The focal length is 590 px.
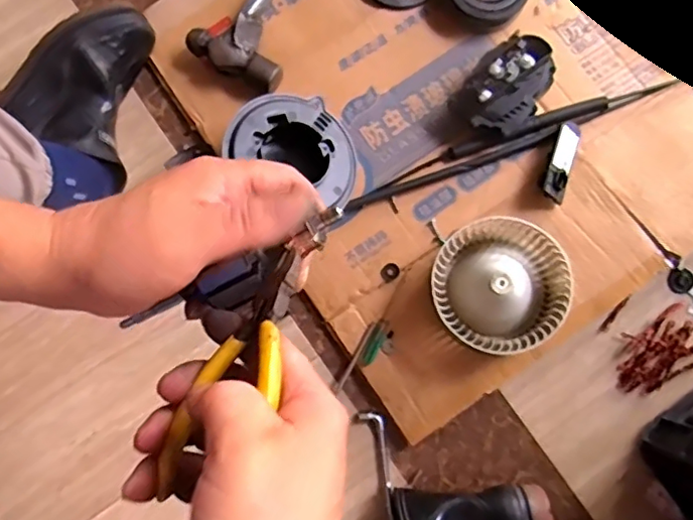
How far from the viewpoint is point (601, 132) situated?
72.6 centimetres

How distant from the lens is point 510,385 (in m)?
0.704

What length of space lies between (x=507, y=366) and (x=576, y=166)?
0.257 metres

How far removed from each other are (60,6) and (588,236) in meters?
0.737

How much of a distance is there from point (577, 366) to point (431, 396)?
0.181m

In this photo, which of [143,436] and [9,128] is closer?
[143,436]

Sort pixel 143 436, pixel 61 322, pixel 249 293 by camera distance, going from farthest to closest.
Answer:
pixel 61 322, pixel 249 293, pixel 143 436

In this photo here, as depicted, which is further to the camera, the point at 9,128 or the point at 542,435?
the point at 542,435

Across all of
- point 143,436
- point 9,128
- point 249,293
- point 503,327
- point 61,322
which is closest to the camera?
point 143,436

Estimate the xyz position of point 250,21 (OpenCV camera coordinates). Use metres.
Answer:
(-0.118, -0.292, 0.723)

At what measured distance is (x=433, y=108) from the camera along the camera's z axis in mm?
742

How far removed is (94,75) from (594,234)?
0.619 metres

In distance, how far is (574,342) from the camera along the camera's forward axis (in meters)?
0.706

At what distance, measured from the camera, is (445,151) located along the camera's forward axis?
721 mm

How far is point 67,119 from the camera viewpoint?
704mm

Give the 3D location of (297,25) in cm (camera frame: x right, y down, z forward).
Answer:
(-6.3, -30.1, 75.9)

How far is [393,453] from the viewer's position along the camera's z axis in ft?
2.291

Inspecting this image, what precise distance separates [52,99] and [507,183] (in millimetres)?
557

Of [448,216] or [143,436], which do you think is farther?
[448,216]

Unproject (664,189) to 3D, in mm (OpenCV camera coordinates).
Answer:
(373, -82, 692)

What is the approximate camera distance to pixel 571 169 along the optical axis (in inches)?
28.09

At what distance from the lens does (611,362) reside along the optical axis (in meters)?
0.702

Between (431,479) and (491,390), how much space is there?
12.8 centimetres
